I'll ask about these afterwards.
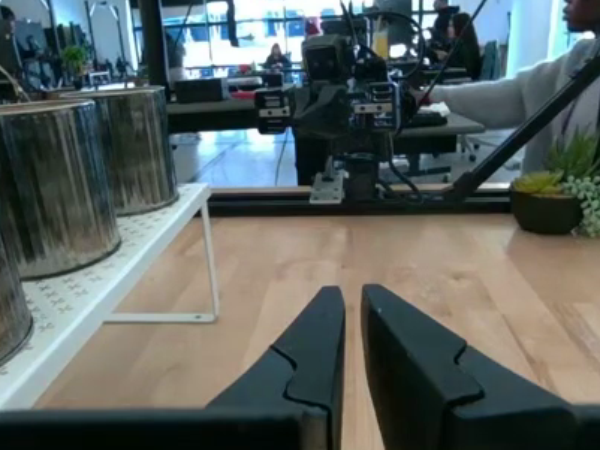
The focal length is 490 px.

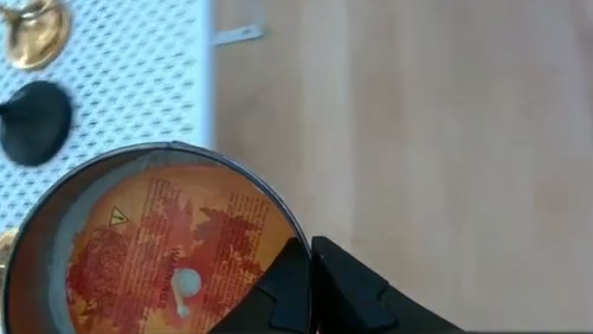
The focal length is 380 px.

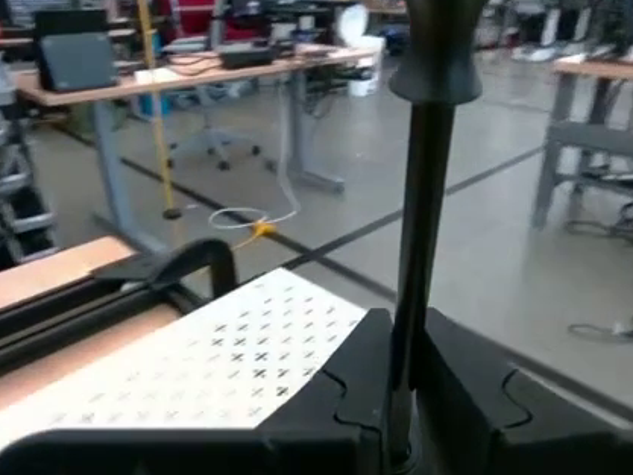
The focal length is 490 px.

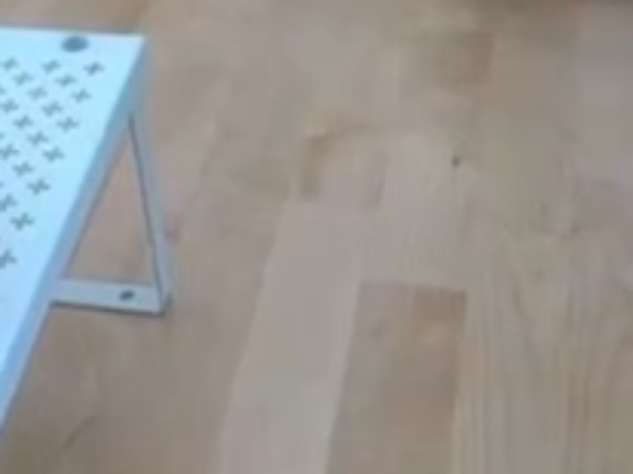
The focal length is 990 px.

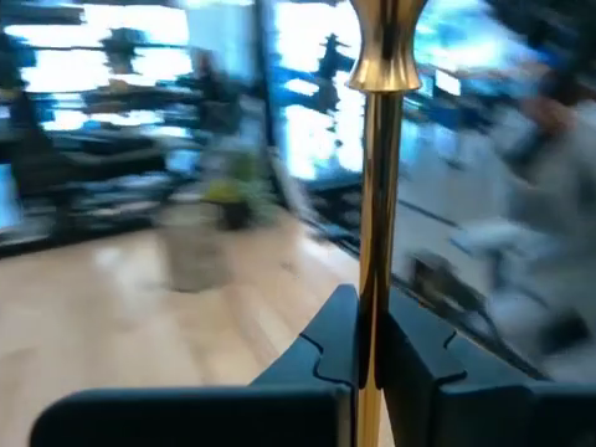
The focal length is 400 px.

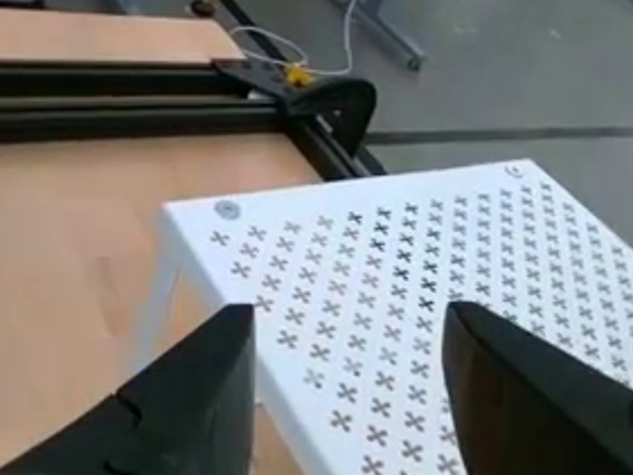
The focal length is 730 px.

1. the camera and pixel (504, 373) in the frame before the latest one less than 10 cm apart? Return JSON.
{"answer": true}
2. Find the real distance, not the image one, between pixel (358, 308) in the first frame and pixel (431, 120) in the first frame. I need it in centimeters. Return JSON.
{"answer_cm": 76.9}
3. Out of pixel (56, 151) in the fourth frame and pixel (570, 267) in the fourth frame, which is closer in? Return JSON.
{"answer": "pixel (56, 151) in the fourth frame"}
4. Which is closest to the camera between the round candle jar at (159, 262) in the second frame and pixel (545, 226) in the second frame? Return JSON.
{"answer": "round candle jar at (159, 262) in the second frame"}
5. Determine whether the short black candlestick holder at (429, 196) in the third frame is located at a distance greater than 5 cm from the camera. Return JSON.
{"answer": true}
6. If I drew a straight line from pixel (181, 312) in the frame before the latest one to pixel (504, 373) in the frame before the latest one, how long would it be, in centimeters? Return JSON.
{"answer_cm": 44.6}
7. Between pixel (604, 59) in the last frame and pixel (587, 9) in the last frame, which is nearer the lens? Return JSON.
{"answer": "pixel (604, 59) in the last frame"}
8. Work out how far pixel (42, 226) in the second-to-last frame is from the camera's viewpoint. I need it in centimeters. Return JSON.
{"answer_cm": 67.3}
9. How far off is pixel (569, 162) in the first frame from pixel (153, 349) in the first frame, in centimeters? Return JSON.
{"answer_cm": 57.0}
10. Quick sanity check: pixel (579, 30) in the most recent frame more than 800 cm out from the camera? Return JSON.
{"answer": false}
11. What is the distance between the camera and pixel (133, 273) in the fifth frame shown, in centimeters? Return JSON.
{"answer_cm": 56.8}
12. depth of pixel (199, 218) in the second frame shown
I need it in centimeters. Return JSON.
{"answer_cm": 10.7}
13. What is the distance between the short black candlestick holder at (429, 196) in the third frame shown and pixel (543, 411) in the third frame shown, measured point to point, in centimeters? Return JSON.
{"answer_cm": 3.5}
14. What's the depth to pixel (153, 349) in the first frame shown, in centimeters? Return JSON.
{"answer_cm": 43.8}
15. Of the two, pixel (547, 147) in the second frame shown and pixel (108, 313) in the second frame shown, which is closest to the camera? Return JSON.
{"answer": "pixel (108, 313) in the second frame shown"}
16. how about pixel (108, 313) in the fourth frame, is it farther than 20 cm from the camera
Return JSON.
{"answer": true}
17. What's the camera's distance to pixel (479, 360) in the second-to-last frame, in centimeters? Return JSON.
{"answer_cm": 6.3}
